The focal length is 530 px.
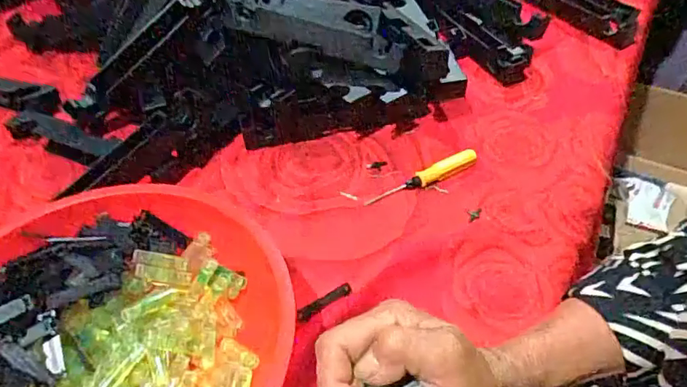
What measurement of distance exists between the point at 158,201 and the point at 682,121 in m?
1.19

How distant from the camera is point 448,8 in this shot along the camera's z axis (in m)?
0.66

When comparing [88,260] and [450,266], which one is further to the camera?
[450,266]

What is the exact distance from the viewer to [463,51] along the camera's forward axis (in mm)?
651

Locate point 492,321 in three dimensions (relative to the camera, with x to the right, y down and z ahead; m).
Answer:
(0.113, 0.097, 0.405)

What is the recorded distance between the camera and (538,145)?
552 millimetres

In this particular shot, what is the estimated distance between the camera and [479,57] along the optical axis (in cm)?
65.3

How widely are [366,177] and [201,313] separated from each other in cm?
20.8

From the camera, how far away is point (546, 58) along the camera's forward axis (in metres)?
0.64

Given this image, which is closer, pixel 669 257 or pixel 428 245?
pixel 669 257

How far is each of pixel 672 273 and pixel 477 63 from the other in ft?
1.25

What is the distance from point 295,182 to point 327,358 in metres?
0.26

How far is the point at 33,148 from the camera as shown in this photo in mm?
533

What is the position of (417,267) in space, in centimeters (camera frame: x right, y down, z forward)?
(6.0, 6.0, 43.4)

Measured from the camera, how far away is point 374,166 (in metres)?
0.53

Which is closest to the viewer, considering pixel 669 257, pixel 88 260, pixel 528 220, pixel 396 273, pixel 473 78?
pixel 669 257

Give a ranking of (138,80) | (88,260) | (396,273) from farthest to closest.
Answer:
(138,80) → (396,273) → (88,260)

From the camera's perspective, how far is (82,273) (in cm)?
37.6

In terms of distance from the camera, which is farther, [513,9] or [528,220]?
[513,9]

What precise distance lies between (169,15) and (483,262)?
1.289ft

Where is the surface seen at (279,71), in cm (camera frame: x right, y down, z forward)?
(-6.5, -12.3, 54.1)

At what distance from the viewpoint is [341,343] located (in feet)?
0.89
